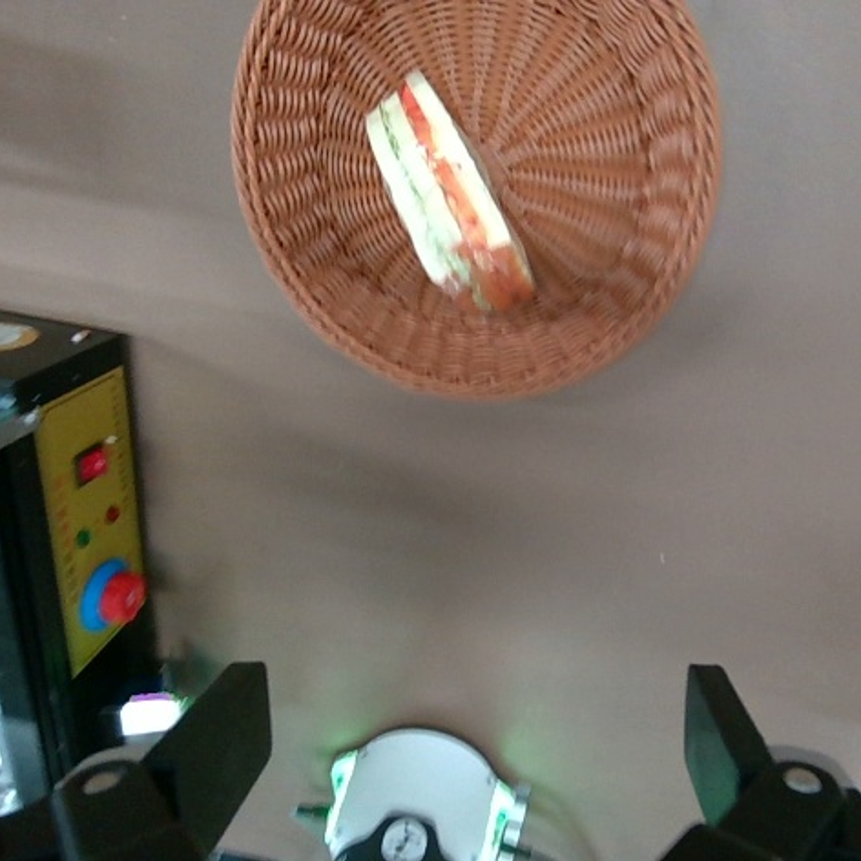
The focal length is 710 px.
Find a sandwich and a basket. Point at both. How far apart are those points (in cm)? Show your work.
Sandwich: at (449, 192), depth ≈ 38.7 cm
Basket: at (633, 238), depth ≈ 46.7 cm
Gap across the image ≈ 11.2 cm
Depth gap = 46.7 − 38.7 = 8.0 cm
Distance = √(gap across the image² + depth gap²) = √(11.2² + 8.0²) = 13.8 cm
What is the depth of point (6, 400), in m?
0.43
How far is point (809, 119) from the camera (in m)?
0.44
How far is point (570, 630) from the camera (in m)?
0.62
